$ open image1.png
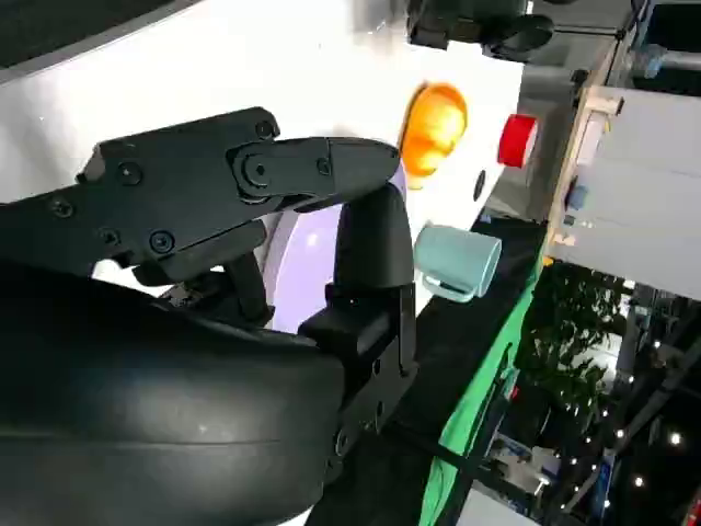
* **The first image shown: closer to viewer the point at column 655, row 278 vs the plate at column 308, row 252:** plate at column 308, row 252
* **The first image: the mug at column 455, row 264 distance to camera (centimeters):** 53
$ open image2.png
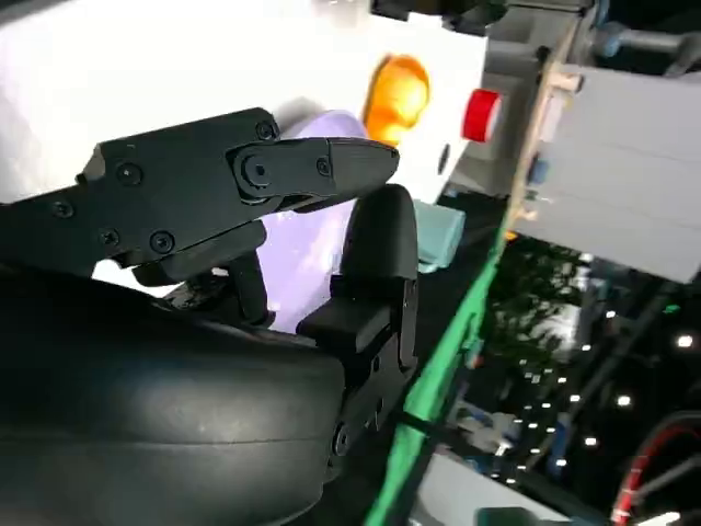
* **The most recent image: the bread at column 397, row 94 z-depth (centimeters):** 41
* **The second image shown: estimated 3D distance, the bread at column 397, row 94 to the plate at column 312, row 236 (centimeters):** 16
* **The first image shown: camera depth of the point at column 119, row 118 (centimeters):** 17
